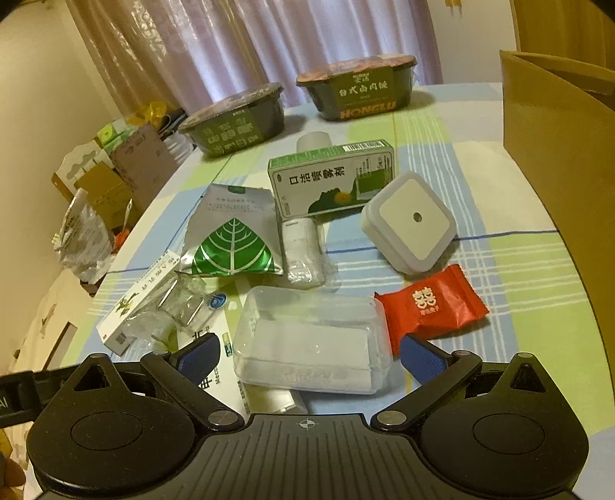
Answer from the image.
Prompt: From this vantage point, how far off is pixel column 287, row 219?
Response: The depth is 27.0 cm.

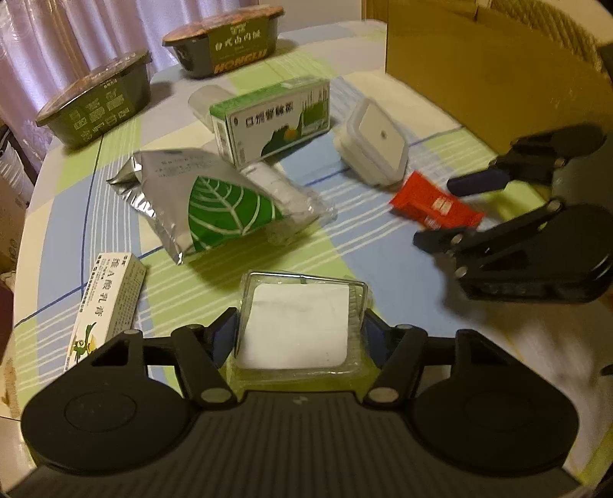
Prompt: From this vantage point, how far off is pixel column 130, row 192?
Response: The depth is 22.4 cm.

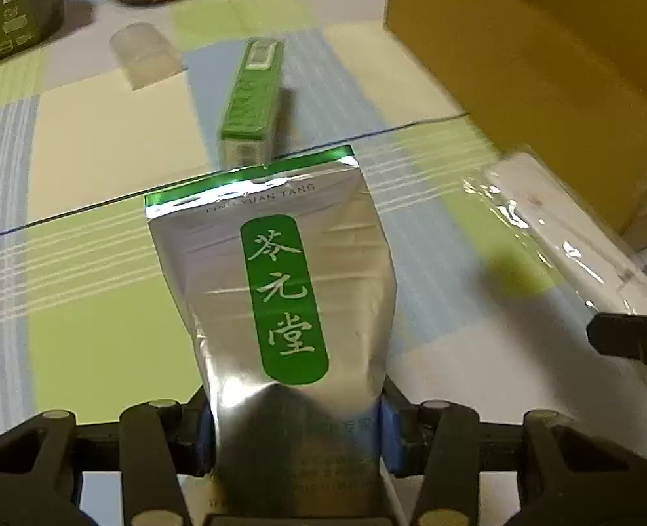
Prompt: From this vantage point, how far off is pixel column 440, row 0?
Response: The depth is 36.4 cm.

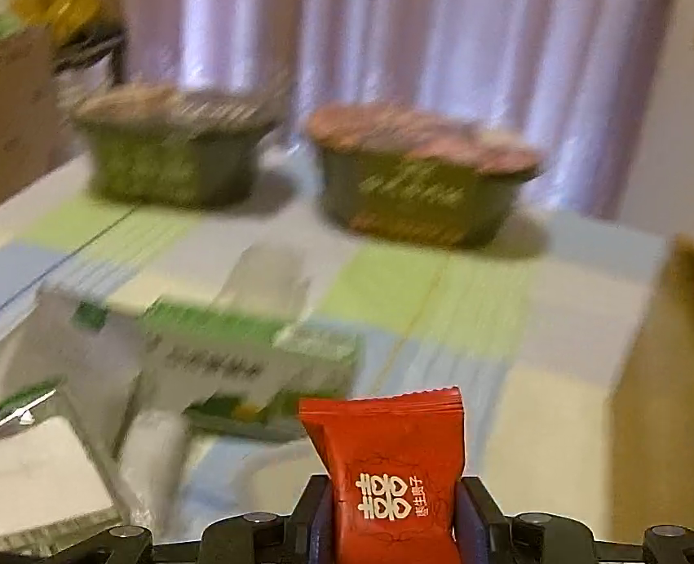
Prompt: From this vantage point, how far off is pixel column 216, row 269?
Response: The depth is 47.0 cm.

